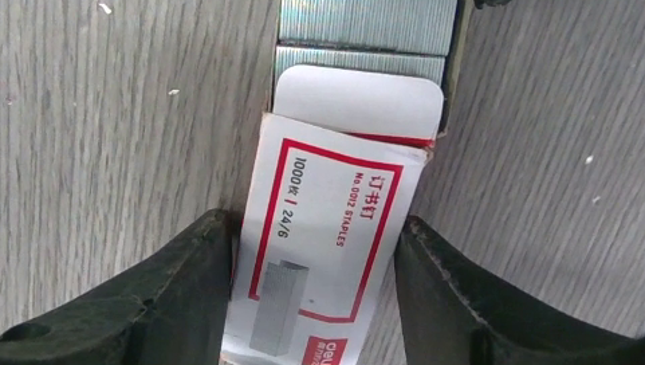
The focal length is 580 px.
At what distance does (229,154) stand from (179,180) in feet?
0.049

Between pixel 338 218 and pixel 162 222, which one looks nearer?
pixel 338 218

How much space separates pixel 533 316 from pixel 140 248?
0.348ft

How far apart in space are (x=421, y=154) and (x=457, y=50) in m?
0.024

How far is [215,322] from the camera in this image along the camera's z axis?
12.5 centimetres

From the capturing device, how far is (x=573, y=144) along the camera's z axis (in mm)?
140

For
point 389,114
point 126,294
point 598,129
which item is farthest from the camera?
point 598,129

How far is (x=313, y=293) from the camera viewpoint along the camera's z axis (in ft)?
0.446

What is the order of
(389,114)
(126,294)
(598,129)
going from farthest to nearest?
(598,129) → (389,114) → (126,294)

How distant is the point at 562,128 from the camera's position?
0.138 metres

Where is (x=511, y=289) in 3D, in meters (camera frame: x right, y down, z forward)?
(0.031, 0.017, 0.095)

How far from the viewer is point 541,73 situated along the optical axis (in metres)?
0.132

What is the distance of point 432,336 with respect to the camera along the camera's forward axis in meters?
0.100

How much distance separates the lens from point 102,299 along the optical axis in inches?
3.51

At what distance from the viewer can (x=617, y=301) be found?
0.161m

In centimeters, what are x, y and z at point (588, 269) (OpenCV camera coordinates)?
(7.1, 2.3, 15.6)

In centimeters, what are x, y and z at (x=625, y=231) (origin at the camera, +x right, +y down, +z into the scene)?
(7.9, 1.3, 15.1)

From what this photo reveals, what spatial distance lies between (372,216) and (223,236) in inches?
1.34

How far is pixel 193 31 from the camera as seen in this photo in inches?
5.05

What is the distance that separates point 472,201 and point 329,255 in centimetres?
4.1

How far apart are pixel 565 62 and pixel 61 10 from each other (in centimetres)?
11.4

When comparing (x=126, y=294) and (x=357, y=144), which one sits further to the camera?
(x=357, y=144)
